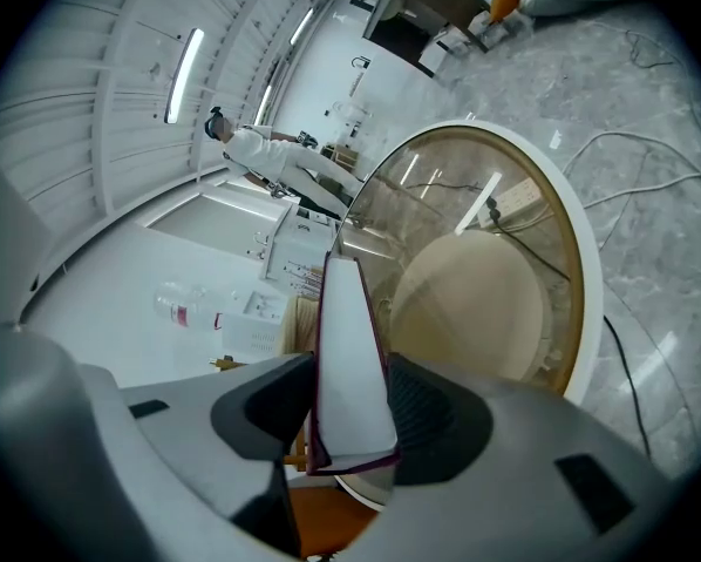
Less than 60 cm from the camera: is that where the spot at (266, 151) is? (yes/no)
no
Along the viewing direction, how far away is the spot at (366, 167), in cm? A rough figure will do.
243 cm
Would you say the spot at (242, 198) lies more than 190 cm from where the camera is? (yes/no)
yes
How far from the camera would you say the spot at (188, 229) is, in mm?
2009 mm
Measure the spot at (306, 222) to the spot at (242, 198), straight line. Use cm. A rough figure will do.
233 cm
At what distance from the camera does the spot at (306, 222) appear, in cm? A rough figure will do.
196 cm
